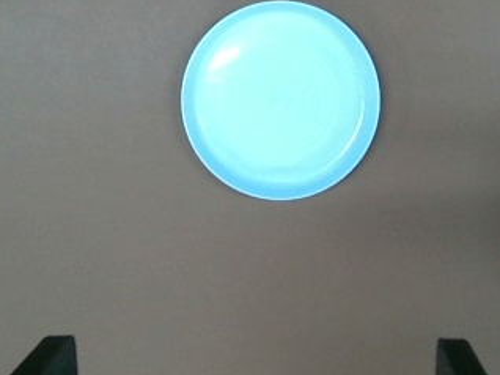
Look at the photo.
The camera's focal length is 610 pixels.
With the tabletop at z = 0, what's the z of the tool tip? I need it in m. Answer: 0.43
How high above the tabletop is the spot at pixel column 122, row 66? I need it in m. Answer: 0.00
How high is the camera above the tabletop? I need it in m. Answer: 0.59
